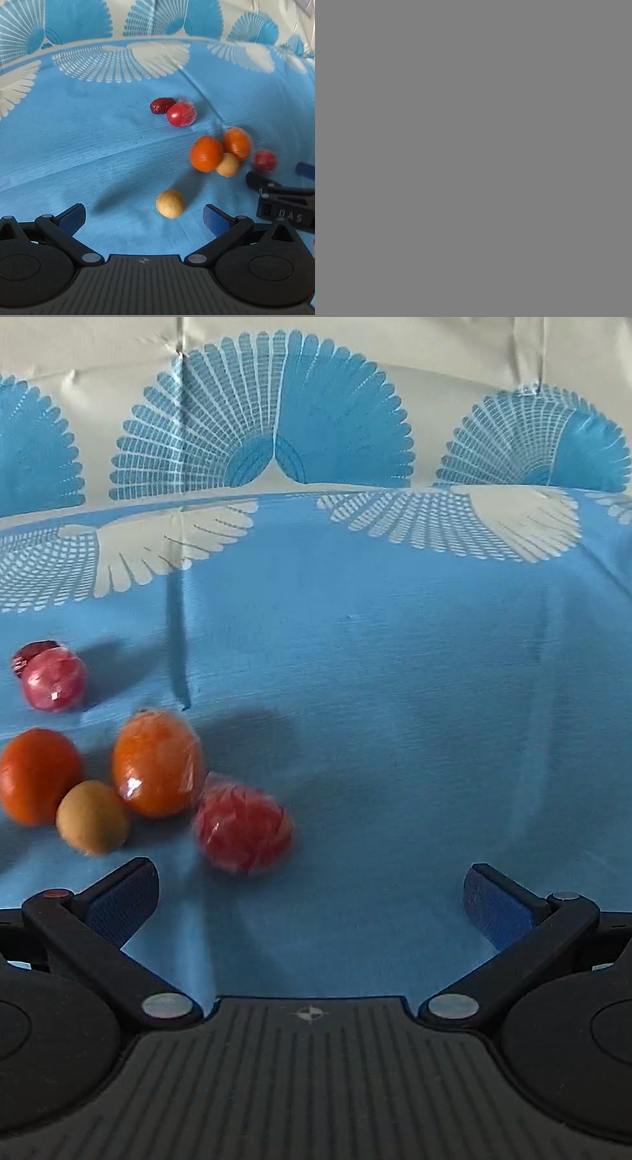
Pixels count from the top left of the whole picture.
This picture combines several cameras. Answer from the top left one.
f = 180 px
I'd like the distance from the camera to the tan round fruit at column 170, row 204.
Approx. 14.8 centimetres.
the tan round fruit at column 170, row 204 how wide
Approx. 2.6 centimetres.
need distance the tan round fruit at column 170, row 204 to the dark red date at column 162, row 105
Approx. 11.7 centimetres.
Estimate the distance between the camera and the dark red date at column 162, row 105.
Approx. 20.5 centimetres.
How far do you reckon the blue tablecloth at column 78, row 150 is from the wrapped red fruit at column 265, row 160?
Approx. 21.2 centimetres.
Work out how far the wrapped red fruit at column 265, row 160 is from the camera's viewpoint.
Approx. 17.6 centimetres.
